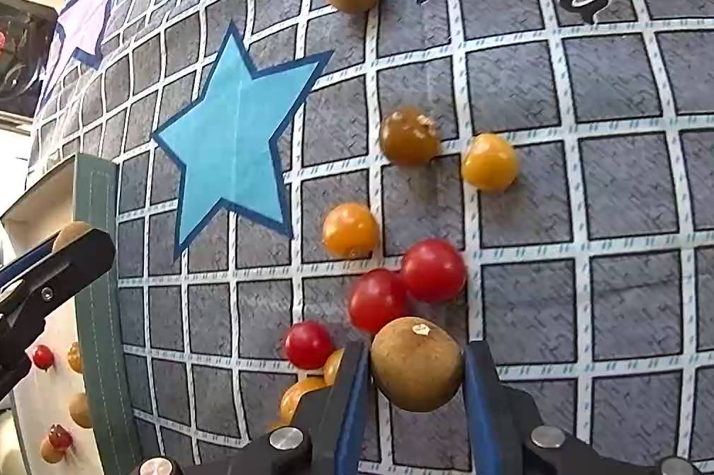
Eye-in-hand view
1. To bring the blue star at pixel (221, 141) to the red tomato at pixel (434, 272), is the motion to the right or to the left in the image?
right
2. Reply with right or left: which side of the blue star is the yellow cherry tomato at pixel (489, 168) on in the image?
right
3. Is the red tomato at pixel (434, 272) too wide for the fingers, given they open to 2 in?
no
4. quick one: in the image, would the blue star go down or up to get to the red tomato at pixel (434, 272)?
down
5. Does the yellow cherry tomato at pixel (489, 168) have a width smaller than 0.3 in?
no
